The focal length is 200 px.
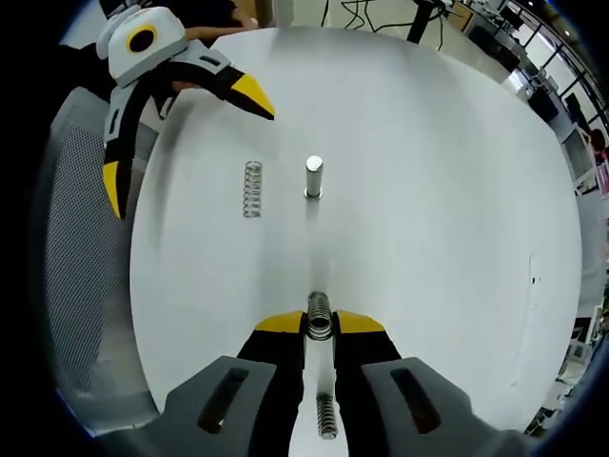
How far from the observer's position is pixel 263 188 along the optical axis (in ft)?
0.597

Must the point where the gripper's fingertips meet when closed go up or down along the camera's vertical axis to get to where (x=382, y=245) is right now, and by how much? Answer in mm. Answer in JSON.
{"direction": "up", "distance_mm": 42}

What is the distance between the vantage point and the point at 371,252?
0.171 metres

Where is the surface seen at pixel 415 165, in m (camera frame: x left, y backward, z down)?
(-0.111, -0.191, -0.062)

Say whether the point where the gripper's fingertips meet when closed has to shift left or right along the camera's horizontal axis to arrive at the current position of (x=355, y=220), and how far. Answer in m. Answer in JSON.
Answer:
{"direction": "right", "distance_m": 0.034}

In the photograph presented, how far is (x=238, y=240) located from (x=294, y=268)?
0.056 m

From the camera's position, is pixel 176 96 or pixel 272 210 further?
pixel 176 96

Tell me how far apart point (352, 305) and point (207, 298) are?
132 millimetres

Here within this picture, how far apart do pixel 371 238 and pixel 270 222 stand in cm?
9.1

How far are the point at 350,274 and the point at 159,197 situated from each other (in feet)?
0.722

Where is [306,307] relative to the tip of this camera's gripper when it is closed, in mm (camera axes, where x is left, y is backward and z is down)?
(9, -36, 10)

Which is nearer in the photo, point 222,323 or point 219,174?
point 222,323

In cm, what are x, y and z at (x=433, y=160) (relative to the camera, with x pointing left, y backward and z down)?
(-13.9, -19.3, -7.2)

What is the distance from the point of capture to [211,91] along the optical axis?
0.428ft

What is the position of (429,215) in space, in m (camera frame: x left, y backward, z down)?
(-0.119, -0.179, -0.007)

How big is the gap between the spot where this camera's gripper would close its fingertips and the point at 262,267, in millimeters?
68

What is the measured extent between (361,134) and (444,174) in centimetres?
10.7

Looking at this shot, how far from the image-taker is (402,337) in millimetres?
155

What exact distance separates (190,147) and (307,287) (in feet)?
0.659

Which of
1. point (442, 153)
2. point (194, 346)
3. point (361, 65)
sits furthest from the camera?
point (361, 65)

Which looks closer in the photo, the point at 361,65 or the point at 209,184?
the point at 209,184

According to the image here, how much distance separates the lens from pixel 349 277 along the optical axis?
16.7cm

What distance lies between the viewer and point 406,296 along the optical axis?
163mm

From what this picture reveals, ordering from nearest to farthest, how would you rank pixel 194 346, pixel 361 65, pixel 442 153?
pixel 194 346
pixel 442 153
pixel 361 65

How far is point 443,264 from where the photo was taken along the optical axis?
16.9 cm

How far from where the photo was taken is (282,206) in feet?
0.586

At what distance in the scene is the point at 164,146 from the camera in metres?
0.193
